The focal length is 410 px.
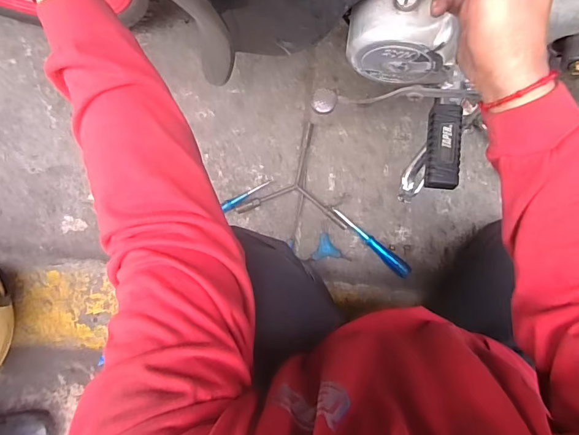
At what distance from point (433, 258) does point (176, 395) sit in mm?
674

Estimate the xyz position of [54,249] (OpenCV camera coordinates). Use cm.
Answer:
(-49.1, 6.6, 85.4)

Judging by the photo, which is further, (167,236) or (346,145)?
(346,145)

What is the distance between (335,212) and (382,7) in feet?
1.430

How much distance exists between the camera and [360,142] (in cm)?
83.6

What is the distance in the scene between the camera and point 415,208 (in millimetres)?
830

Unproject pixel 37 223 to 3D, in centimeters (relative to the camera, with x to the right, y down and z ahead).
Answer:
(-54.0, 1.4, 87.5)

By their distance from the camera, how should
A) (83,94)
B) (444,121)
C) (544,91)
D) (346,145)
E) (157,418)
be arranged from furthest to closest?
(346,145), (444,121), (83,94), (544,91), (157,418)

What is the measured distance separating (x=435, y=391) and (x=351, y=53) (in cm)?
39.0

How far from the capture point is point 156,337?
283 mm

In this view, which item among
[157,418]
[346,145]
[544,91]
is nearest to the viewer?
[157,418]

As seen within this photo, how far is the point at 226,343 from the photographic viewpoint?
0.300m

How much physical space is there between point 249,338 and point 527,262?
0.817 feet

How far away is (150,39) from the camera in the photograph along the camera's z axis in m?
0.860

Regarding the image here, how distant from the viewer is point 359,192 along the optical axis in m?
0.832

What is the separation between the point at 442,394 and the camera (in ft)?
1.079

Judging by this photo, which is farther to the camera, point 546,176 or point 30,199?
point 30,199

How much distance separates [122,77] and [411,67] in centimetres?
34.1

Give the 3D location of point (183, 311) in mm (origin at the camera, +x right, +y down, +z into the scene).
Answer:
(-77, 68, 296)

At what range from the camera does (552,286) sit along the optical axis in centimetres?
34.3

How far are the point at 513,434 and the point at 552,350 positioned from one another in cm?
11.4

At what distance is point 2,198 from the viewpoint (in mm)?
875

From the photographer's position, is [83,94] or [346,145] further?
[346,145]
